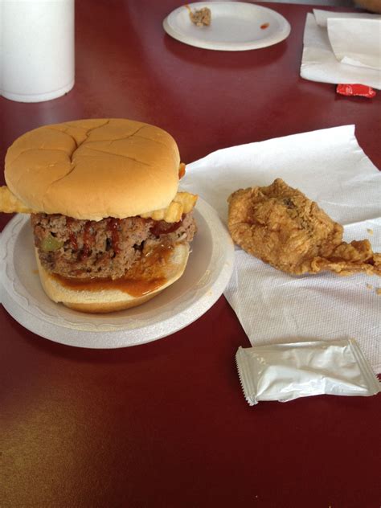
The length of the sesame-free bun seen at (93, 168) is about 109 mm.
Measured end to end, the meatloaf patty is approximately 102 mm.
